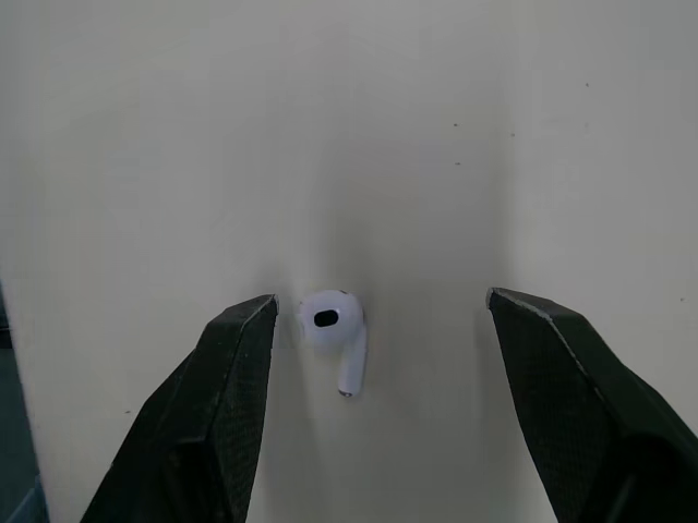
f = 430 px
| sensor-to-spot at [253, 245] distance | 10.8 centimetres. |
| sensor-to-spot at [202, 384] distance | 6.6 centimetres. |
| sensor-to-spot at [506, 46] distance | 10.6 centimetres. |
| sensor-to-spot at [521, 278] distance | 11.3 centimetres. |
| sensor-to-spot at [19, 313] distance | 10.8 centimetres. |
